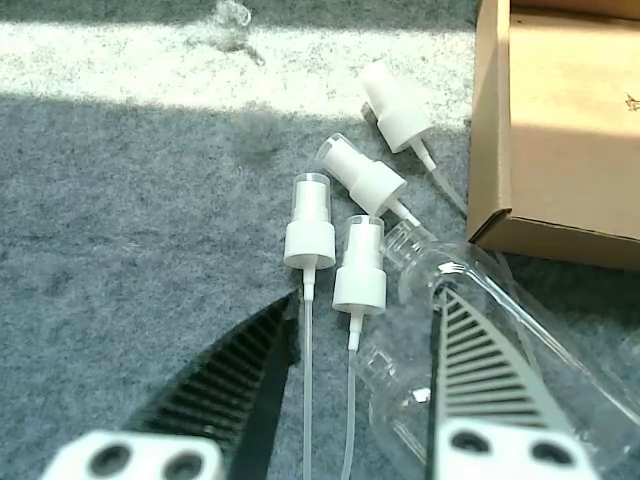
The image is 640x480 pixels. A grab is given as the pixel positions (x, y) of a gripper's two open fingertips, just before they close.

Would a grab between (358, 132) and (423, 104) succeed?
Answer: Yes

